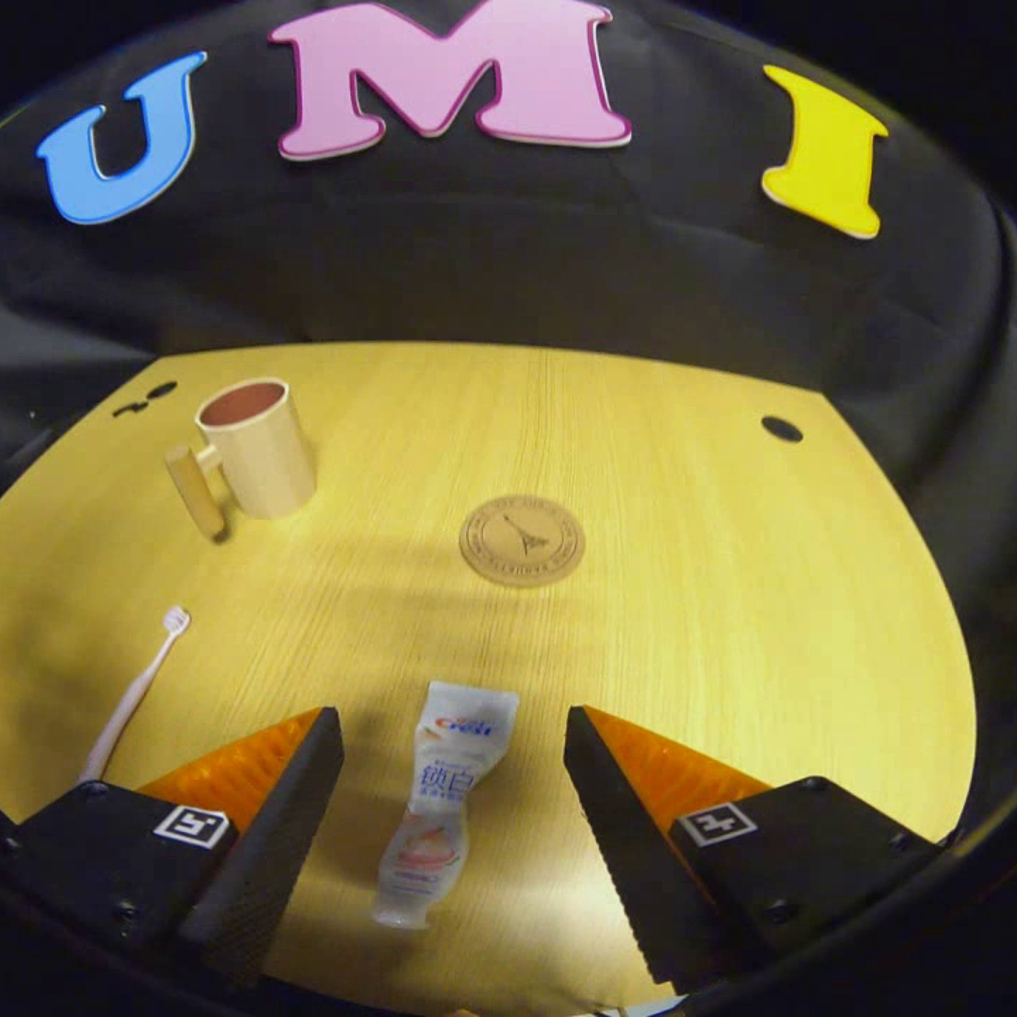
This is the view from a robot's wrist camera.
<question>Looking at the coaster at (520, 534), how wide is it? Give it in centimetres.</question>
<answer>9 cm</answer>
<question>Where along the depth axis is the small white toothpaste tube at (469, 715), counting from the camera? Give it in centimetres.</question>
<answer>21 cm</answer>
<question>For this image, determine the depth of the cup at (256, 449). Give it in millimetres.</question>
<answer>300 mm</answer>
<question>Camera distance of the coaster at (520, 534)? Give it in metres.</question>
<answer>0.32 m</answer>
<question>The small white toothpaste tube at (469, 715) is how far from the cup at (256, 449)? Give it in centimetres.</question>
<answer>24 cm</answer>
